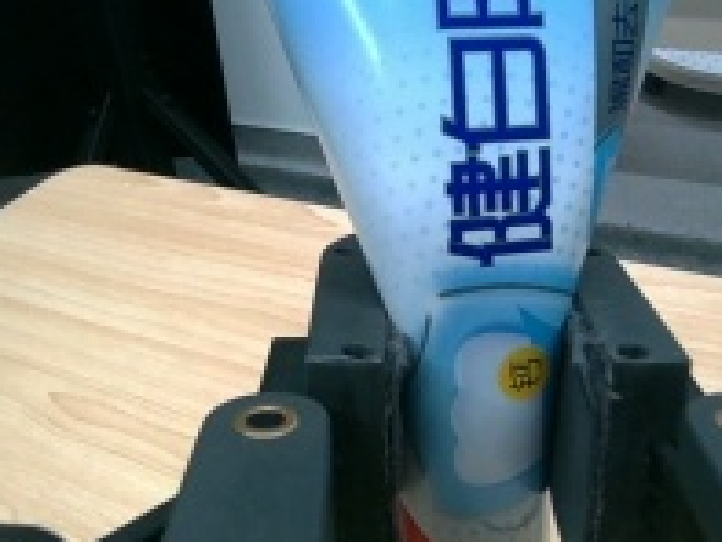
Comparing the surface at column 357, row 20 with the surface at column 20, row 221, the object at greater depth is the surface at column 20, row 221.
Checking the surface at column 67, row 82 against the surface at column 536, row 82, the farther from the camera turns out to be the surface at column 67, row 82.
The surface at column 525, row 324 is at a depth of eighty-five millimetres.
The surface at column 287, row 126 sits one thousand eight hundred thirty-seven millimetres from the camera.
